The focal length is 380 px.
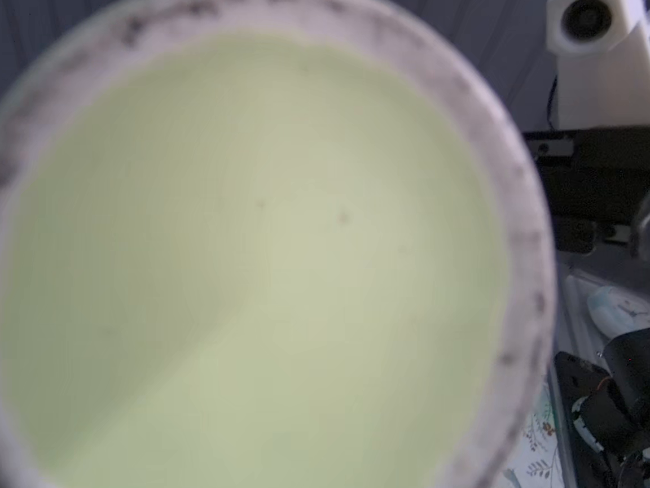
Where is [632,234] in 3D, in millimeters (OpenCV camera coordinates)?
(126, -4, 170)

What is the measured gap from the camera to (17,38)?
40.0cm

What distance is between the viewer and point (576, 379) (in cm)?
54.3

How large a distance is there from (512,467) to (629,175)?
368 millimetres

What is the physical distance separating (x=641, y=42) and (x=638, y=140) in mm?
41

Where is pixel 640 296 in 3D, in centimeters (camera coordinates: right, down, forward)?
(53.2, 8.2, 70.5)

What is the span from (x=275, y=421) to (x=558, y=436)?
559 millimetres

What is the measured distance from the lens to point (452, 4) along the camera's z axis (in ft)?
1.793

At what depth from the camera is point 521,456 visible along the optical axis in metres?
0.461

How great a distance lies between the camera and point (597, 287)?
71.8 centimetres

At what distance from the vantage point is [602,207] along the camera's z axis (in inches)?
8.16

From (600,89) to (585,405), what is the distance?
411mm

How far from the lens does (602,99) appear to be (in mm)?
199

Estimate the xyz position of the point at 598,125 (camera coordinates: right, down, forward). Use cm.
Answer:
(13.7, -5.7, 20.4)

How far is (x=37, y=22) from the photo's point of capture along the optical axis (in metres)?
0.416

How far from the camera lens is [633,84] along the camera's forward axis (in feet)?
0.618
